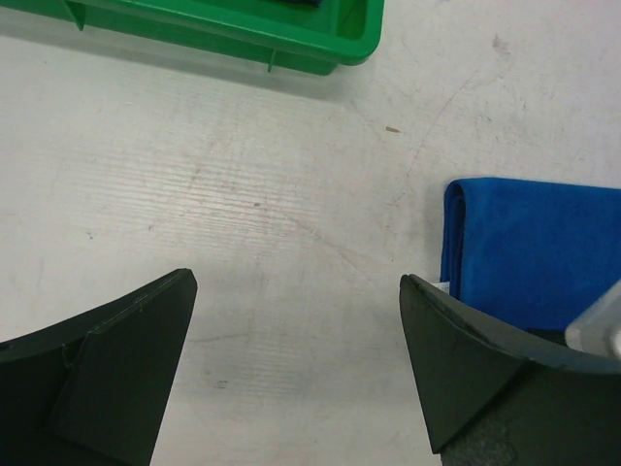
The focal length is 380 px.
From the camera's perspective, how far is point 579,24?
347 mm

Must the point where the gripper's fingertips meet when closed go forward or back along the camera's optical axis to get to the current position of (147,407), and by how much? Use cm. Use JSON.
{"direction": "back", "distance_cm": 3.9}

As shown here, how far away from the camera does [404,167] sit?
0.999 feet

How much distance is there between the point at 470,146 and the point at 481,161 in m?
0.017

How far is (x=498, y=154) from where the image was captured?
12.76 inches

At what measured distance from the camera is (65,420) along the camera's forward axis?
0.073m

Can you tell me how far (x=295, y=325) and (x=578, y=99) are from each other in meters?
0.326

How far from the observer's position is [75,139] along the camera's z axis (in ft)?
0.831

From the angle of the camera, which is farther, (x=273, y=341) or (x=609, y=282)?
(x=609, y=282)

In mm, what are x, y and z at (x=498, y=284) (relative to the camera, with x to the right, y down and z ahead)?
(157, 39, 313)

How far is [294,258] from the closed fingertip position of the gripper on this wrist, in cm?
13.4

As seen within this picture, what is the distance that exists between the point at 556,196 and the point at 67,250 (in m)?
0.381

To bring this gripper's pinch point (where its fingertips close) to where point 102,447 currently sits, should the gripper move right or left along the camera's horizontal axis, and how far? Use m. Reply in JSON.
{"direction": "left", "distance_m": 0.042}

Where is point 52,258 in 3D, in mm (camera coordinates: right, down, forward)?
(-168, 14, 248)

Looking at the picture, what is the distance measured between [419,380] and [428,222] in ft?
0.668

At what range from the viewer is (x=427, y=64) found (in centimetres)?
31.2

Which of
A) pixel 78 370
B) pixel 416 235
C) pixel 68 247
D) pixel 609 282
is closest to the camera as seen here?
pixel 78 370

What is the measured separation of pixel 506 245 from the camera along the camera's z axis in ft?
1.033

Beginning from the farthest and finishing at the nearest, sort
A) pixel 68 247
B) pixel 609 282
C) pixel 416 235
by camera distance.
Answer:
pixel 609 282 → pixel 416 235 → pixel 68 247

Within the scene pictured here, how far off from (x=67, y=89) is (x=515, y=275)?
0.366 m

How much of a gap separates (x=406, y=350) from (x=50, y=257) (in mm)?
263

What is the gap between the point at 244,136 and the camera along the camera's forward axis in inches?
10.93

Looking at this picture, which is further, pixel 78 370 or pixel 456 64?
pixel 456 64

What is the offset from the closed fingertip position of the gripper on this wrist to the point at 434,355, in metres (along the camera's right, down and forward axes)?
(0.041, 0.017, -0.040)

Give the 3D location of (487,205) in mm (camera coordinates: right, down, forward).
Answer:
(141, -25, 298)

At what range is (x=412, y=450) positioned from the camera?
11.80 inches

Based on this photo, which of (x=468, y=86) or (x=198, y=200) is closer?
(x=198, y=200)
